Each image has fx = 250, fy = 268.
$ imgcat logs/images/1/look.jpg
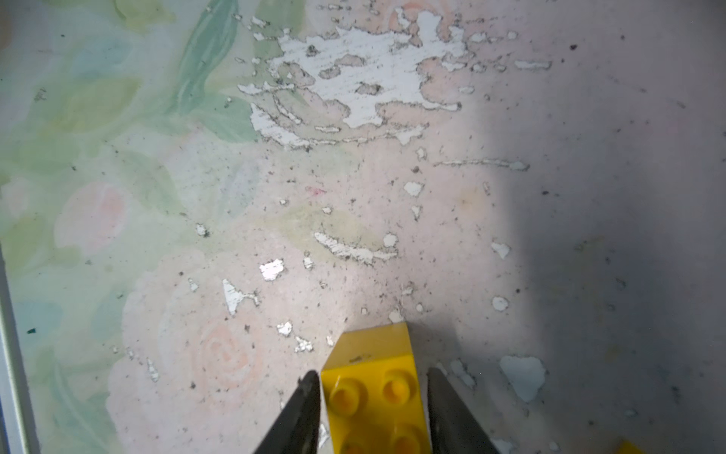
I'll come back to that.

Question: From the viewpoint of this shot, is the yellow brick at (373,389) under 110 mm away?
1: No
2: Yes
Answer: 2

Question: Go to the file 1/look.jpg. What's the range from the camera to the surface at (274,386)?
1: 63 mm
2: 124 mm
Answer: 2

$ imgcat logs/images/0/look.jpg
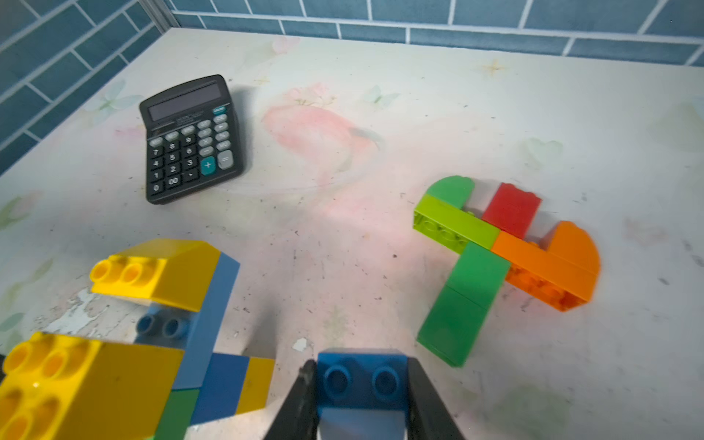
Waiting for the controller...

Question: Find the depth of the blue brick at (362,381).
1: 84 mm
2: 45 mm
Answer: 1

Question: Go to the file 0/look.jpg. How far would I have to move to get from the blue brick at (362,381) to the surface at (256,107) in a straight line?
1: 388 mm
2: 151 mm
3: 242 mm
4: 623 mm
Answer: 1

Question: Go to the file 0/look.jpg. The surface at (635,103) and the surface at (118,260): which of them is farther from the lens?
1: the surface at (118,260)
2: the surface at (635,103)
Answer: 2

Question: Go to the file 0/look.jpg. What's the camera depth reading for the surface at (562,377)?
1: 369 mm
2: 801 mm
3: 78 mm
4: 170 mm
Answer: 4

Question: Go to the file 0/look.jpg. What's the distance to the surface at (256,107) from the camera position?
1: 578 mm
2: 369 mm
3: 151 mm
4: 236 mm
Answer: 2

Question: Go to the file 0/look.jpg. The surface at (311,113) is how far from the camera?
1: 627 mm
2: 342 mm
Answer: 2

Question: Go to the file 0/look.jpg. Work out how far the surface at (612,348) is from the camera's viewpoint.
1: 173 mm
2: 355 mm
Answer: 1

